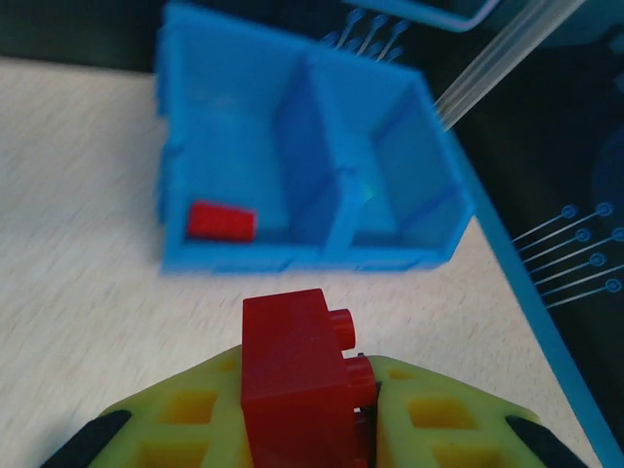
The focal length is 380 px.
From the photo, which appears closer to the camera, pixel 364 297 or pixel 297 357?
pixel 297 357

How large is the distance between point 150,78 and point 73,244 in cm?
22.4

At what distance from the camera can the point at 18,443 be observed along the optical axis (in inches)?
9.98

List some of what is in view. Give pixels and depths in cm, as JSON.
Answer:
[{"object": "bin", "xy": [292, 259], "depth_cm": 34.6}, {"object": "red lego", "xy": [292, 375], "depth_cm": 6.9}]

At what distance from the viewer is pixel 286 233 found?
41.7 cm

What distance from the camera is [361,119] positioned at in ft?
1.68

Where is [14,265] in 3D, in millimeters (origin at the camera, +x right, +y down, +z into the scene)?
(-237, 26, 299)

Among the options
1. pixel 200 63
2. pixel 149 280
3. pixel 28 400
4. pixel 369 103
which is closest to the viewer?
pixel 28 400

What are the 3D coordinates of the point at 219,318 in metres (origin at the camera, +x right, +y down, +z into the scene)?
(-0.085, 0.078, 0.348)

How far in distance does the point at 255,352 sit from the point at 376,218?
0.42m

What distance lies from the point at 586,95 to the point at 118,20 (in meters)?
0.57

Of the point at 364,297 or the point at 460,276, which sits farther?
the point at 460,276

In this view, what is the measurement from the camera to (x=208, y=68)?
406 millimetres

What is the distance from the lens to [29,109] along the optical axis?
36.3cm

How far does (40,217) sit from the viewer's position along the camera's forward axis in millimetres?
323

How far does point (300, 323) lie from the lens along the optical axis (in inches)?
3.28

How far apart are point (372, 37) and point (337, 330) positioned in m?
0.51

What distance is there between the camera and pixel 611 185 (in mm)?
481
